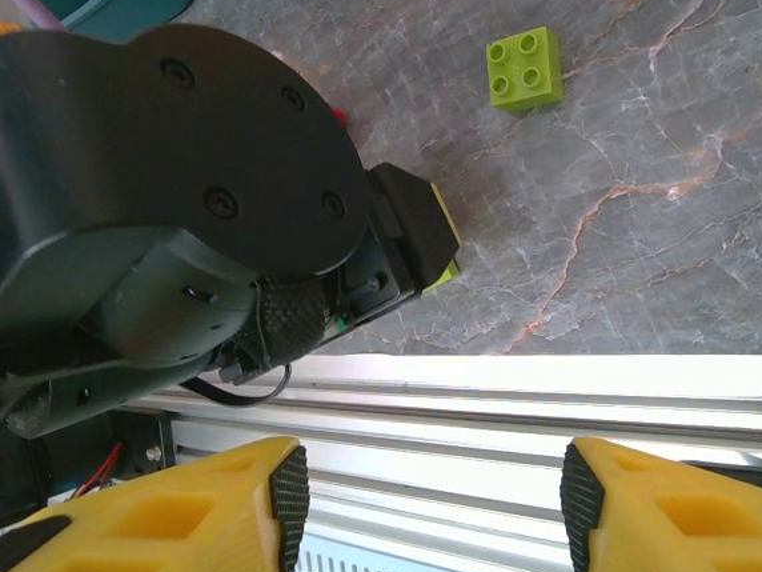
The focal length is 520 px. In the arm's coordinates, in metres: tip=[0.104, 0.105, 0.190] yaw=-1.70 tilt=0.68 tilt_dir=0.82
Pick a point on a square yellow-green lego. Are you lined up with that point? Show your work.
Square yellow-green lego: at (522, 71)
Spot straight below the gripper: (643, 311)
Gap right in the picture ≈ -0.055 m
Gap up in the picture ≈ 0.115 m
Picture right, in the arm's axes = (cos(yaw), sin(yaw)) = (cos(-1.70), sin(-1.70)) = (-0.129, -0.992)
Picture up, in the arm's axes = (-sin(yaw), cos(yaw)) = (0.992, -0.129)
Move = gap right · picture right + gap up · picture up = -0.055 · (-0.129, -0.992) + 0.115 · (0.992, -0.129) = (0.121, 0.040) m
Target = tip + move = (0.104, 0.105) + (0.121, 0.040) = (0.225, 0.145) m
Length of the move = √(0.121² + 0.040²) = 0.127 m
Lined up (within 0.02 m)? 0.127 ≥ 0.02, so no
